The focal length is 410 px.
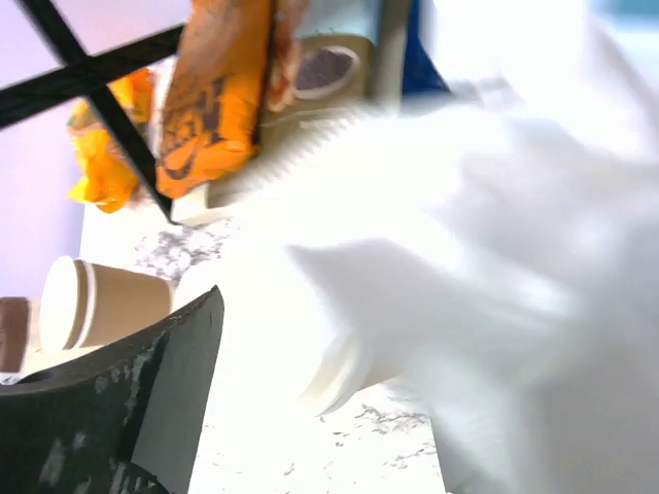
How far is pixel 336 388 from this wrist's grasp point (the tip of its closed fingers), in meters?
0.04

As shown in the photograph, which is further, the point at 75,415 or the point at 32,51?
the point at 32,51

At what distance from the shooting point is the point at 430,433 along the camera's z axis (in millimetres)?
228

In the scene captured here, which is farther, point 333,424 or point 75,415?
point 333,424

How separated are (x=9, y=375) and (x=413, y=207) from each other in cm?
49.7

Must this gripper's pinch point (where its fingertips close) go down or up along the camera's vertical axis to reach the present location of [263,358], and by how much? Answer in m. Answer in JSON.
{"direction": "down", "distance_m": 0.029}

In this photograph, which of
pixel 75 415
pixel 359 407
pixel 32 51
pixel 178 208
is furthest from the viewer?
pixel 32 51

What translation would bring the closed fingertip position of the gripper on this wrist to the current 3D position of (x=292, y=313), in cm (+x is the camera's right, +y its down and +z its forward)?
(-1.1, 0.8, 2.5)

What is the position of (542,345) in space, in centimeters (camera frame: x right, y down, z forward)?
(10.0, 4.6, 19.0)

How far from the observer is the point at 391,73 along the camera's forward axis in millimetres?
234

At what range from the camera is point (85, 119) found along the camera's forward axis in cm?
52.6

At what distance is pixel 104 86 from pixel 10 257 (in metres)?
0.39

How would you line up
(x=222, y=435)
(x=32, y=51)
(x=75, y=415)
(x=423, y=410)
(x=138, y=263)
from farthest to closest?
(x=32, y=51)
(x=138, y=263)
(x=222, y=435)
(x=423, y=410)
(x=75, y=415)

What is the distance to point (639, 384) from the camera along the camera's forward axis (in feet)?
0.55

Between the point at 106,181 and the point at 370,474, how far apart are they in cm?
45.0

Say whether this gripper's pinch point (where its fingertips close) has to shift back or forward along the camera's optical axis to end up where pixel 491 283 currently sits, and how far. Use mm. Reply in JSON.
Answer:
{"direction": "forward", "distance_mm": 54}

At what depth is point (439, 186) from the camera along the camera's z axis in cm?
21.9

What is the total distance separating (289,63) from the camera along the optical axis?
263 millimetres

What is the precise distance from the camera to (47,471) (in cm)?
6.1

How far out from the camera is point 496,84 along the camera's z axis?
202 millimetres

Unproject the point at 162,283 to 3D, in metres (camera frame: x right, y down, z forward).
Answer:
(-0.179, 0.036, 0.425)

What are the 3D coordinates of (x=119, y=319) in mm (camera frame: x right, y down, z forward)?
(-198, 66, 374)

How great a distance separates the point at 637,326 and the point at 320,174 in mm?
175

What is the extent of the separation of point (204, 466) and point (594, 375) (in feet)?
1.07

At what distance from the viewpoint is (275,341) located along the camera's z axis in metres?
0.18

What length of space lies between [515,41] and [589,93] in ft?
0.14

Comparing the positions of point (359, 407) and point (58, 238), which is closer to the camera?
point (359, 407)
